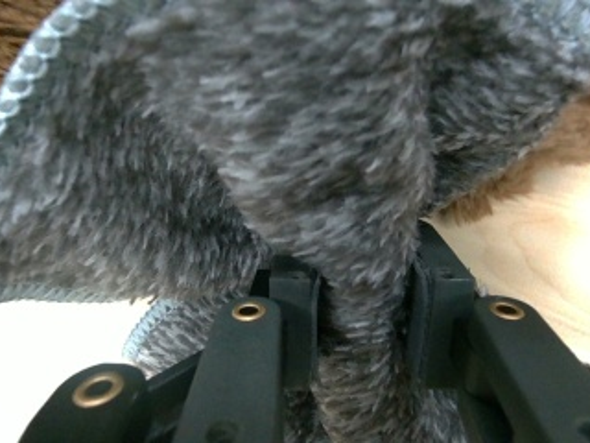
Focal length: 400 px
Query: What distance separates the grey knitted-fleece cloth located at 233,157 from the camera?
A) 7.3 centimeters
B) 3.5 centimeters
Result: A) 7.3 centimeters
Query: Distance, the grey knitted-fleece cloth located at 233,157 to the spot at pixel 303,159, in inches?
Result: 0.5 inches
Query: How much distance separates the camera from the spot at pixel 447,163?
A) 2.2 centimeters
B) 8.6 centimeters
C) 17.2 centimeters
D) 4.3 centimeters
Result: B) 8.6 centimeters
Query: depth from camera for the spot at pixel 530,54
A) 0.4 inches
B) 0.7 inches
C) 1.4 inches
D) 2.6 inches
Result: D) 2.6 inches
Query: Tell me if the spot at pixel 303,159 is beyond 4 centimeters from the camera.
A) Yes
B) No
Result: A) Yes
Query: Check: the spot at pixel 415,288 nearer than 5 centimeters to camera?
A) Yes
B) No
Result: B) No
